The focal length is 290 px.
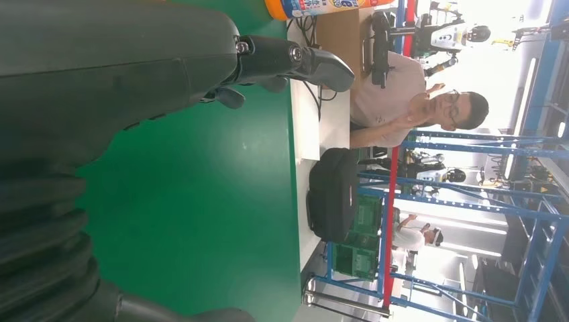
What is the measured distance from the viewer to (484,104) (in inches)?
45.05

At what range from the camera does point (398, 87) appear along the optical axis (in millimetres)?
1244
